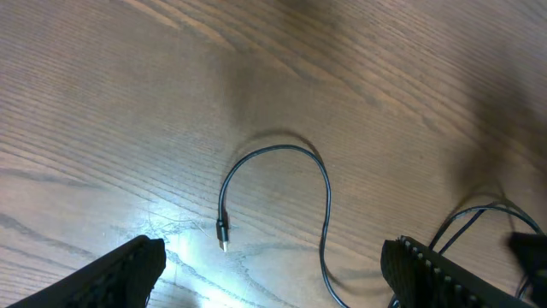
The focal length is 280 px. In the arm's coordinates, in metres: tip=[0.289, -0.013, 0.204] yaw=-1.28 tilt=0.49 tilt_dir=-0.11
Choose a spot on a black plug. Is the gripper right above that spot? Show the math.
Black plug: pixel (223, 238)
Where the gripper would land: (234, 183)
Error right in the image ≈ -0.012 m
Error up in the image ≈ -0.060 m
Image right, in the arm's axes = (cos(yaw), sin(yaw)) = (cos(-1.28), sin(-1.28)) = (0.287, -0.958)
Image up, in the arm's axes = (-sin(yaw), cos(yaw)) = (0.958, 0.287)
Move = error right * image right + error up * image up = -0.012 * (0.287, -0.958) + (-0.060) * (0.958, 0.287) = (-0.061, -0.006) m
Goal = tip + move = (0.289, -0.013) + (-0.061, -0.006) = (0.228, -0.019) m
Length of the move = sqrt((-0.061)^2 + (-0.006)^2) = 0.061 m
Lined up (within 0.02 m)? 0.061 >= 0.02, so no
